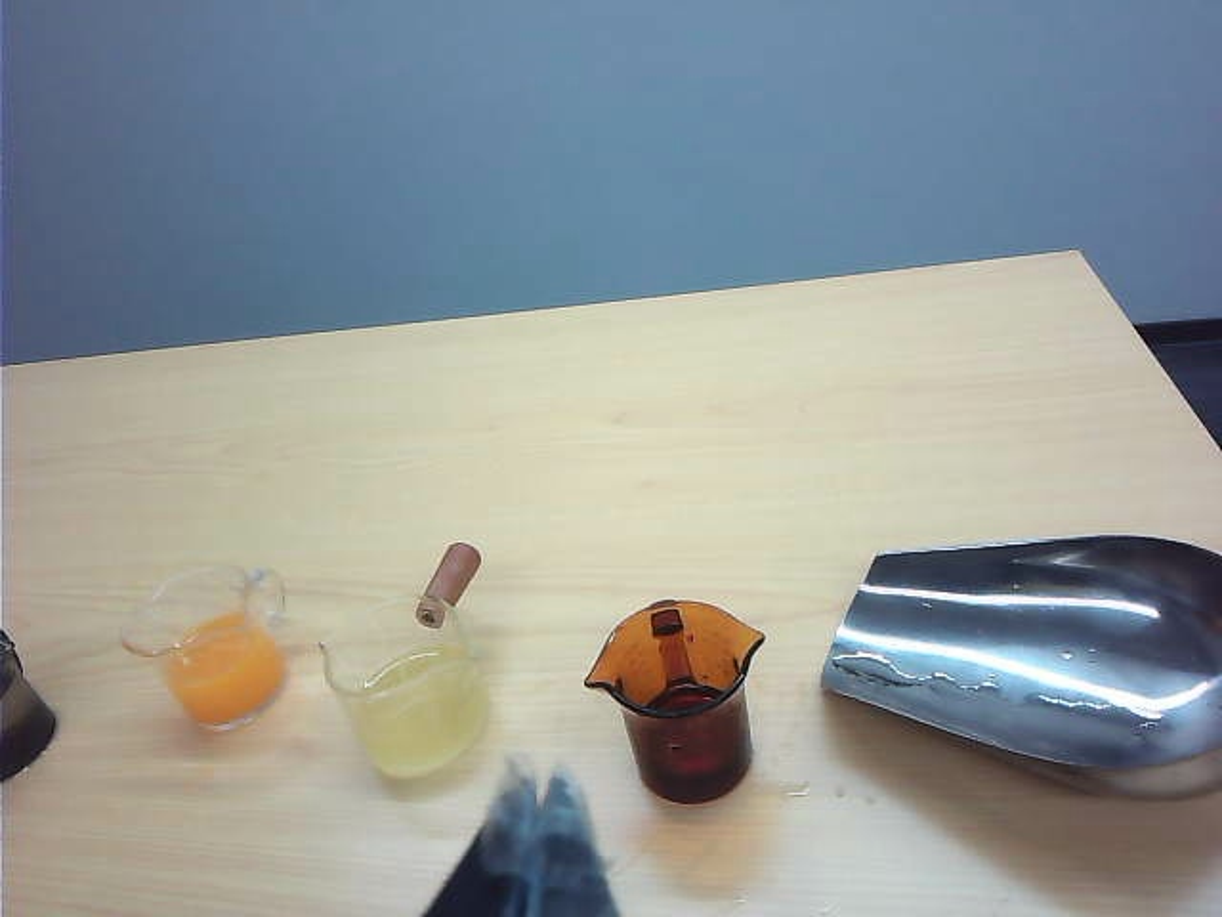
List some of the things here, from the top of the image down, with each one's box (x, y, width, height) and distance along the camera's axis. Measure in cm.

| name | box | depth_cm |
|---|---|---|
| metal scoop | [821, 537, 401, 260] | 35.1 |
| glass pitcher with orange liquid | [122, 565, 164, 165] | 42.6 |
| glass pitcher with orange liquid | [584, 600, 180, 202] | 37.8 |

